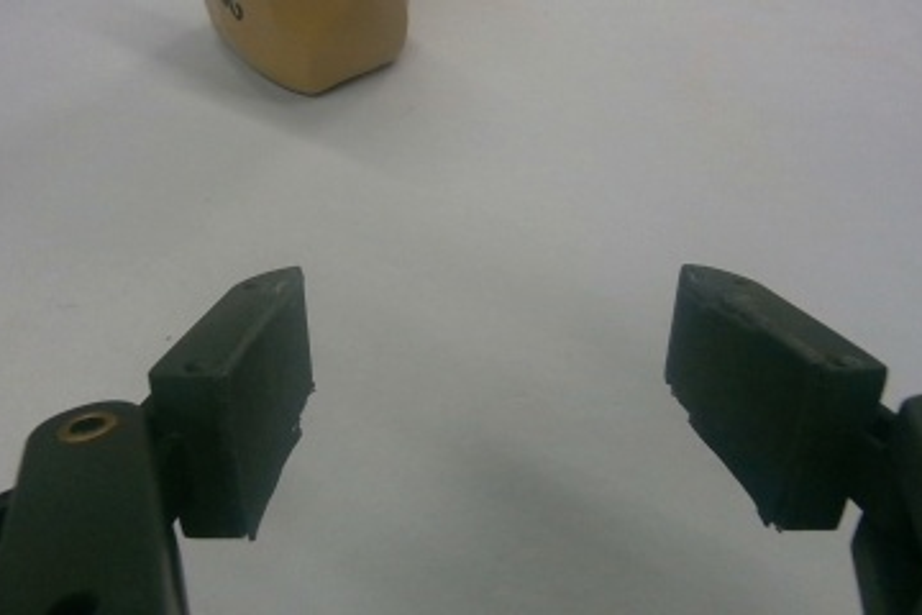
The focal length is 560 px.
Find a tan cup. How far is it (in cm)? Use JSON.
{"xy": [308, 39], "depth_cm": 19.3}
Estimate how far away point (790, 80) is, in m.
0.246
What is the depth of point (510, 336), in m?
0.156
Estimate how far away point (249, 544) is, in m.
0.120
